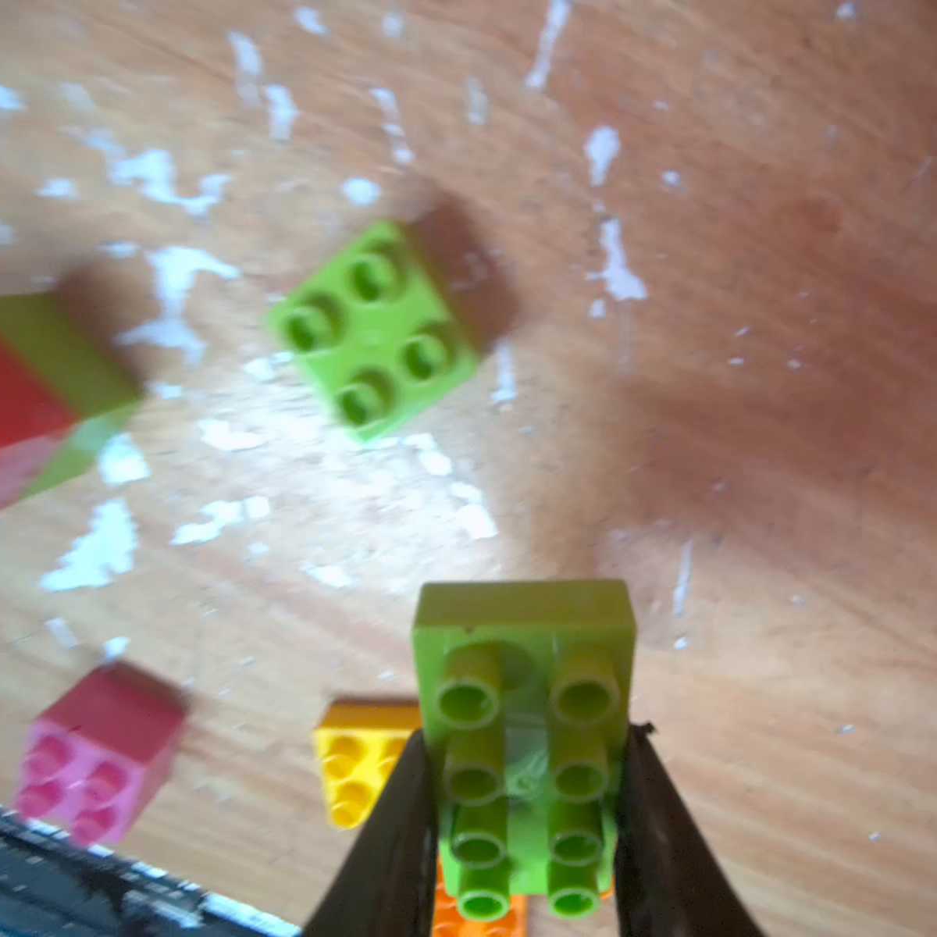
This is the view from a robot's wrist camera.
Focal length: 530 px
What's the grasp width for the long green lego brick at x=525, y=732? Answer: 3.2 cm.
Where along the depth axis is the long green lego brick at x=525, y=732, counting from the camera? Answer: 8.3 cm.
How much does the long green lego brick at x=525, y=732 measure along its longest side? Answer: 5.5 cm.
